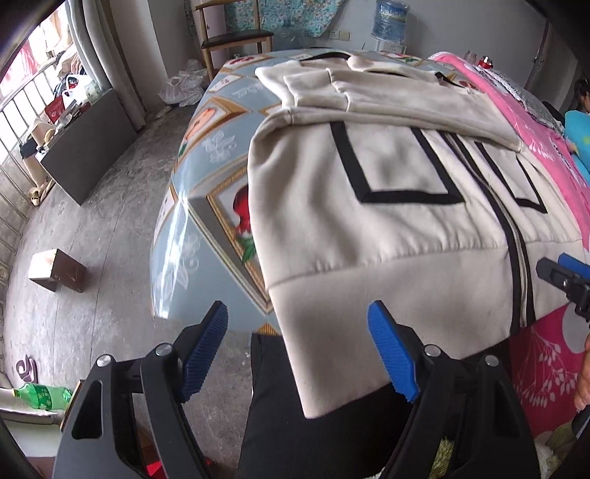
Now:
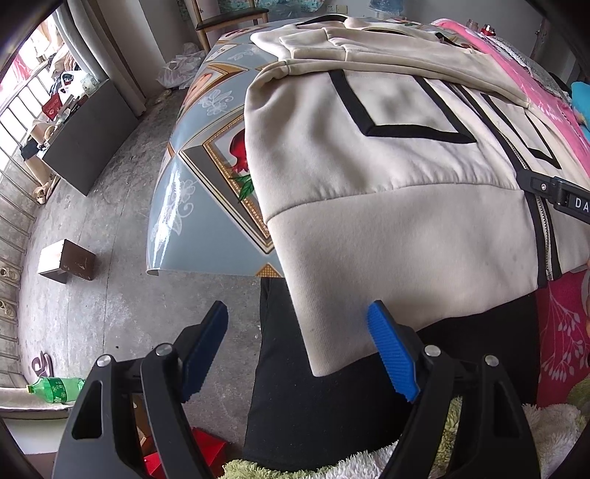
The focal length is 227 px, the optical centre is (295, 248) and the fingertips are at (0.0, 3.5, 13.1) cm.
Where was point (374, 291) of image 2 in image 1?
[357, 351]
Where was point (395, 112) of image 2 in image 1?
[390, 174]
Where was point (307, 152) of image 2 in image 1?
[306, 220]
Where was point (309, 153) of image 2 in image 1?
[308, 221]
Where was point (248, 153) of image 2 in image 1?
[252, 218]
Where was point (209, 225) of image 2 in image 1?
[213, 282]
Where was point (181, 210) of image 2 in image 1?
[188, 264]
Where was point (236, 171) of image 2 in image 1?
[240, 231]
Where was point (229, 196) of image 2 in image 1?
[233, 257]
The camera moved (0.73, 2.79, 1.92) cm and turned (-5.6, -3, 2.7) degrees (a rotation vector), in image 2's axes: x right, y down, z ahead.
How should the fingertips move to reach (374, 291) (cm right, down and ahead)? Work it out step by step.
In image 1: (357, 351)
Lens distortion: too large to triangulate
Estimated depth ≈ 11.6 cm
Right of the camera ≈ 4.3 cm
Down from the camera ≈ 2.3 cm
Offset = (right, down, depth) − fingertips = (4.3, 2.3, 11.6) − (0.0, 3.5, 13.1) = (4.3, -1.2, -1.5) cm
Between the fingers? maybe
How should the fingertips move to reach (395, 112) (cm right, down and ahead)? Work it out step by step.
In image 1: (390, 174)
Lens distortion: too large to triangulate
Estimated depth ≈ 15.9 cm
Right of the camera ≈ 8.9 cm
Down from the camera ≈ -11.9 cm
Offset = (right, down, depth) − fingertips = (8.9, -11.9, 15.9) − (0.0, 3.5, 13.1) = (8.9, -15.4, 2.8) cm
Between the fingers? no
